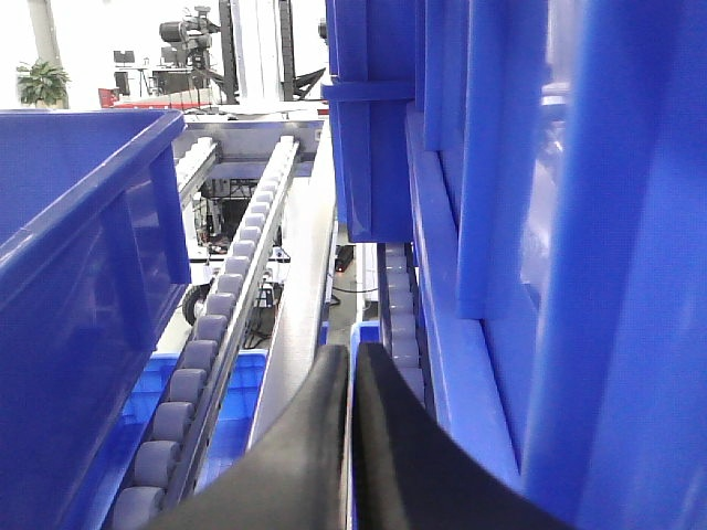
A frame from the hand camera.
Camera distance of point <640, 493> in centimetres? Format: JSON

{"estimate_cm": 12.1}

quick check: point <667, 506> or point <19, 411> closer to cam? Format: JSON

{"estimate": "point <667, 506>"}

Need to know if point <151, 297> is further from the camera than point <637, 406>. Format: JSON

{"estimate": true}

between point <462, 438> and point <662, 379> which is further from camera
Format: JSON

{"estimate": "point <462, 438>"}

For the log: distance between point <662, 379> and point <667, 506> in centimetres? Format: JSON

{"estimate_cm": 2.6}

